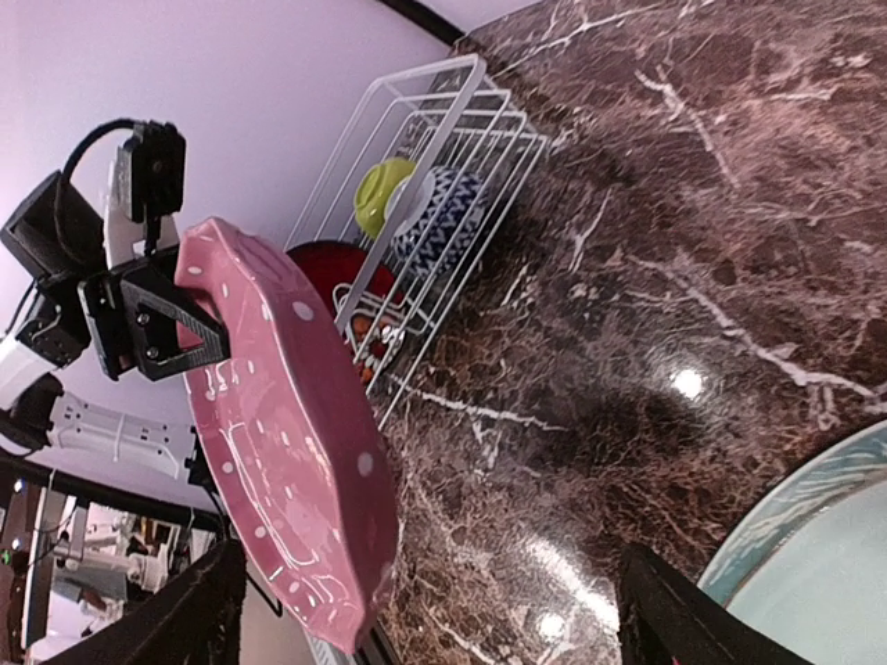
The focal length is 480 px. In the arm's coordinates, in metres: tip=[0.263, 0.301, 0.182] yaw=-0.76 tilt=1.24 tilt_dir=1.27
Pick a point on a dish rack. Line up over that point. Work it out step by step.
Dish rack: at (453, 121)
Going straight down, the gripper lands at: (718, 557)
Error right in the picture: about -0.056 m
Error up in the picture: about 0.297 m
Picture right, in the arm's axes = (cos(yaw), sin(yaw)) = (cos(-0.76), sin(-0.76)) = (0.725, -0.689)
Picture up, in the arm's axes = (-sin(yaw), cos(yaw)) = (0.689, 0.725)
Move = error right * picture right + error up * picture up = -0.056 * (0.725, -0.689) + 0.297 * (0.689, 0.725) = (0.164, 0.254) m
Target = tip + move = (0.263, 0.301) + (0.164, 0.254) = (0.427, 0.555) m
Distance to move = sqrt(0.164^2 + 0.254^2) = 0.302 m
Lined up before moving (within 0.02 m)? 0.302 >= 0.02, so no
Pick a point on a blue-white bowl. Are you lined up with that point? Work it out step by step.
Blue-white bowl: at (423, 215)
Going straight down, the gripper lands at: (718, 557)
Error right in the picture: about -0.145 m
Error up in the picture: about 0.294 m
Picture right, in the arm's axes = (cos(yaw), sin(yaw)) = (cos(-0.76), sin(-0.76)) = (0.725, -0.689)
Picture up, in the arm's axes = (-sin(yaw), cos(yaw)) = (0.689, 0.725)
Move = error right * picture right + error up * picture up = -0.145 * (0.725, -0.689) + 0.294 * (0.689, 0.725) = (0.097, 0.313) m
Target = tip + move = (0.263, 0.301) + (0.097, 0.313) = (0.360, 0.614) m
Distance to move = sqrt(0.097^2 + 0.313^2) = 0.328 m
Lined up (within 0.02 m)? 0.328 >= 0.02, so no
